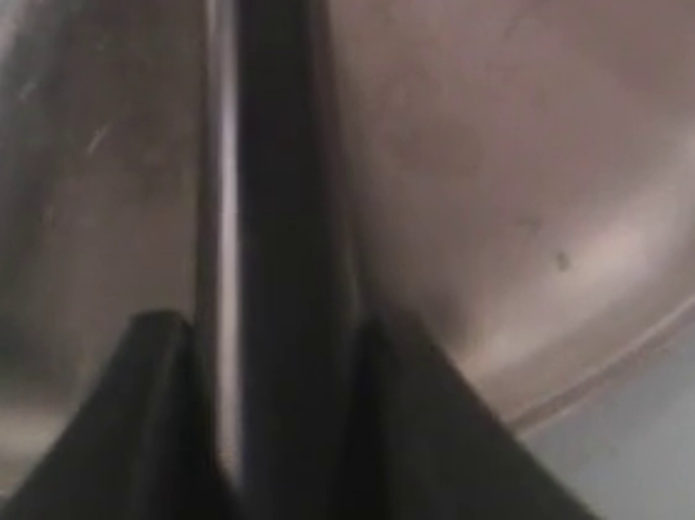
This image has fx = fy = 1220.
### depth from camera for the plate @ <654, 23>
Tell me briefly.
It's roughly 193 mm from the lens.

### Under 500 mm from the camera, the surface at <656, 142>?
yes

### Find the depth of the surface at <13, 130>. Tell me briefly.
Roughly 184 mm from the viewpoint.

### How far is the surface at <575, 273> located from the plate @ <654, 23>? Tell me briefly.
Roughly 42 mm.

### Estimate the camera's range to the surface at <382, 236>. Tell me briefly.
Looks like 187 mm.

